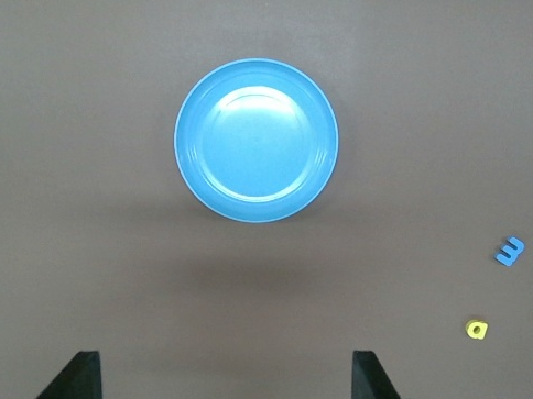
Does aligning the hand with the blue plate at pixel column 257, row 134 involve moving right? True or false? True.
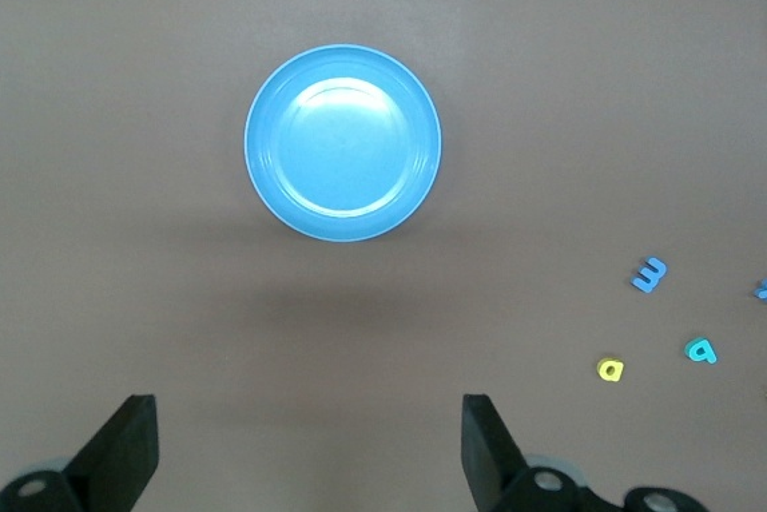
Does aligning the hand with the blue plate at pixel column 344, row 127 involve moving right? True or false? True.
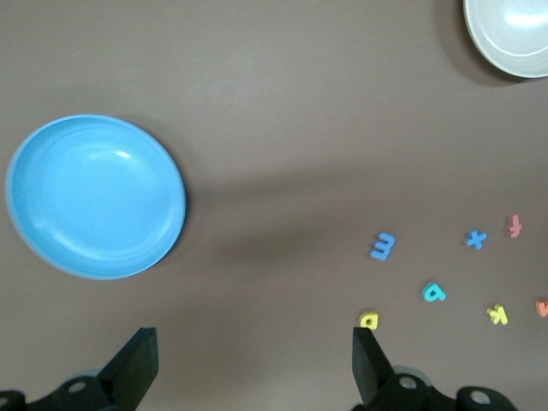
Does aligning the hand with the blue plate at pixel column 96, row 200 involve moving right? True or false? False.
